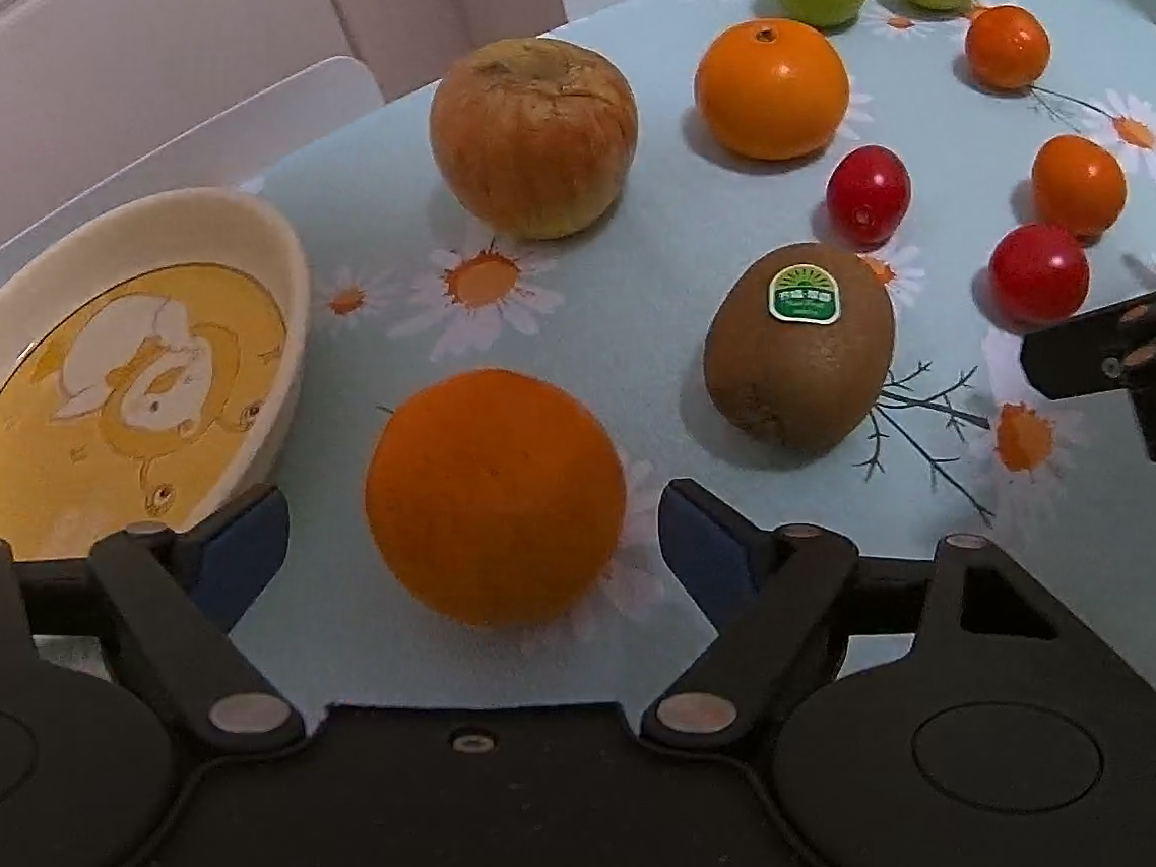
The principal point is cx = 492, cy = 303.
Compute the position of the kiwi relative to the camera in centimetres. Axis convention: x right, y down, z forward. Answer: (7.7, 0.6, 16.7)
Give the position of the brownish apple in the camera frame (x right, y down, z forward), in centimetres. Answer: (1.9, -5.5, 22.4)
